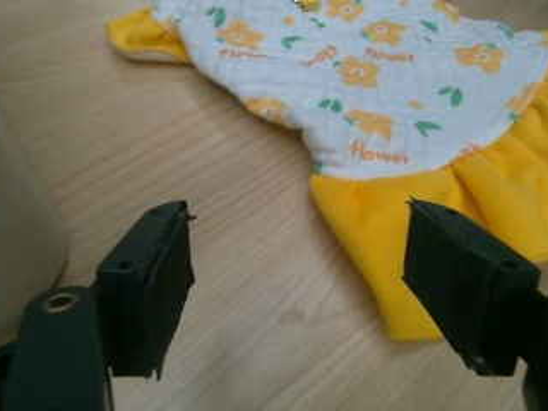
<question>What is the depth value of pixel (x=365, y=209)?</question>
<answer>As far as I can tell, pixel (x=365, y=209) is 17.1 cm from the camera.</answer>
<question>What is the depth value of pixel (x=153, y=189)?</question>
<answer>As far as I can tell, pixel (x=153, y=189) is 18.2 cm from the camera.</answer>
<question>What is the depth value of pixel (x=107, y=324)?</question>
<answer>As far as I can tell, pixel (x=107, y=324) is 6.8 cm from the camera.</answer>
